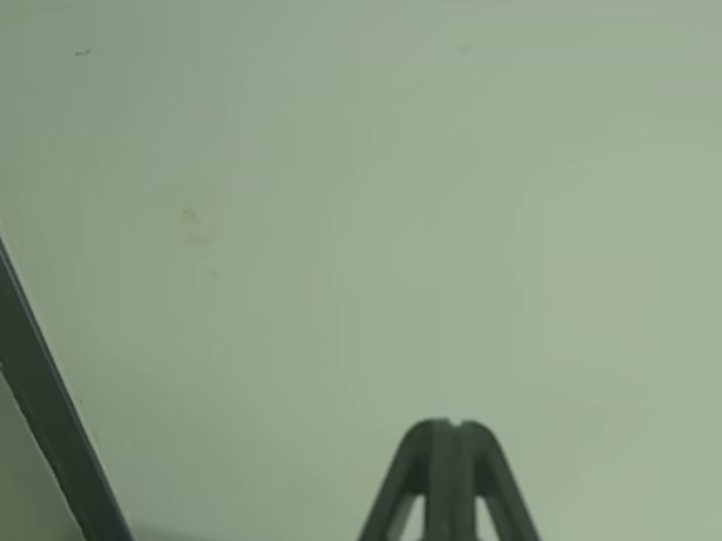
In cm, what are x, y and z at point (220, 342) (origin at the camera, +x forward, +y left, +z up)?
(67.4, 11.1, -6.0)

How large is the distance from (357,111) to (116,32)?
168mm

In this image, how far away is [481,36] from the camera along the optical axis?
21.48 inches

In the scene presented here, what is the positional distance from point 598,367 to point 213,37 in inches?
14.39

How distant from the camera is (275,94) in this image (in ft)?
1.922

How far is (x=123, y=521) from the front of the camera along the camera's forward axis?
0.782 m

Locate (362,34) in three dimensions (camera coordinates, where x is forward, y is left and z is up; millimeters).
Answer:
(559, -5, 150)

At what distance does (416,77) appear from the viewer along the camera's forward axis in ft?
1.848

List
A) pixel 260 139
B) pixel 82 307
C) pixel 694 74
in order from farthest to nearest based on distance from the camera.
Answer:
pixel 82 307 > pixel 260 139 > pixel 694 74

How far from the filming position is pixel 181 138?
0.610 metres

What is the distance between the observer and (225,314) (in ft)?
2.176

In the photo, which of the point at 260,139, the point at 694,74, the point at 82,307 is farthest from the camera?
the point at 82,307

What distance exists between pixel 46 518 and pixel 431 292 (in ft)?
1.438

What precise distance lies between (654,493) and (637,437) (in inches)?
2.41

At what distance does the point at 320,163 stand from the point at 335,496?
0.996 feet

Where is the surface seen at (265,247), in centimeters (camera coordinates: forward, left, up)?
(63.4, 6.8, 1.6)

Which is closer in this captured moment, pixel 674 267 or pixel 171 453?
pixel 674 267

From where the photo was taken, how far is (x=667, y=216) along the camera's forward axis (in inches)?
22.31

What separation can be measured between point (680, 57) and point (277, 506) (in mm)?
499

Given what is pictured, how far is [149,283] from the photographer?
664mm

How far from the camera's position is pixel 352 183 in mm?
600

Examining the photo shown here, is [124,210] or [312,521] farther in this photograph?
[312,521]

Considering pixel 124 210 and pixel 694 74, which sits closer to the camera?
pixel 694 74
